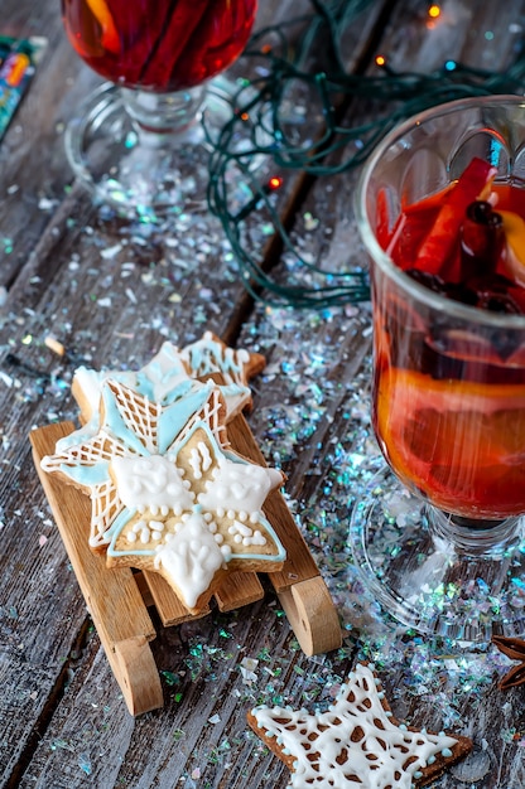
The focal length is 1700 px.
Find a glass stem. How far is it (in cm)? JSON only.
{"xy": [475, 532], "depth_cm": 54.3}
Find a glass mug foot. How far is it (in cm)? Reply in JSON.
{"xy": [145, 148], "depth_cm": 65.0}
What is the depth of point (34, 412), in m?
0.573
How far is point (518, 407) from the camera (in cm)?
45.5
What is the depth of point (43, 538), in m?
0.543
